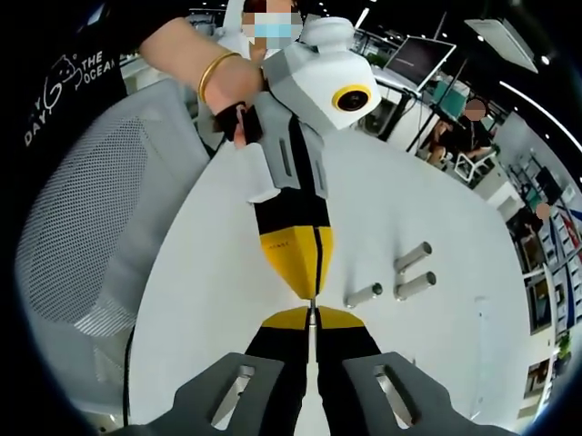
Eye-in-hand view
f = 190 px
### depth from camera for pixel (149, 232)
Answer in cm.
22.8 cm

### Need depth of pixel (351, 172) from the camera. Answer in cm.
36.7 cm

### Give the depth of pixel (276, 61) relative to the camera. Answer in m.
0.093 m

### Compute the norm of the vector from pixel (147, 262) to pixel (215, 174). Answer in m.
0.183 m

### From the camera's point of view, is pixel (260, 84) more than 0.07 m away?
yes

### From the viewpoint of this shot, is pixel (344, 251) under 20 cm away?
no

